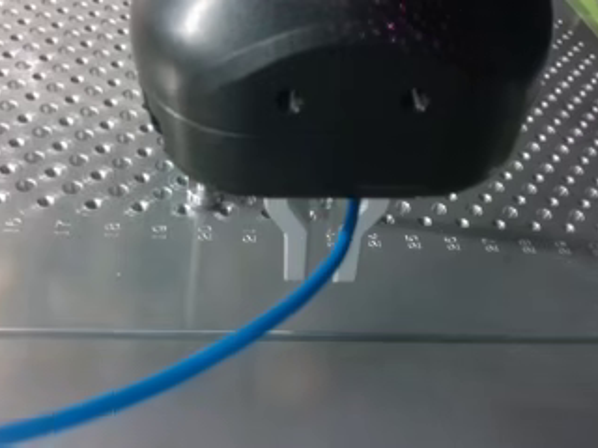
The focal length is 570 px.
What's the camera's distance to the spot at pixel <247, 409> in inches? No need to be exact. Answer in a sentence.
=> The depth is 8 inches.
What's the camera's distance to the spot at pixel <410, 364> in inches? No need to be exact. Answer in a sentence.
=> The depth is 9 inches.
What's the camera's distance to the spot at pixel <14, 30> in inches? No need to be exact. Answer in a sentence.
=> The depth is 13 inches.
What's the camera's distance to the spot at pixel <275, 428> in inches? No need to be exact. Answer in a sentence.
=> The depth is 8 inches.
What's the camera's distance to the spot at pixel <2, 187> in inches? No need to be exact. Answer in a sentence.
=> The depth is 10 inches.
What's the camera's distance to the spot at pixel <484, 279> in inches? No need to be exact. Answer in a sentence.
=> The depth is 10 inches.
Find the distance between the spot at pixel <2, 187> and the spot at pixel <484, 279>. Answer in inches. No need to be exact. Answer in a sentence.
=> It comes to 9 inches.
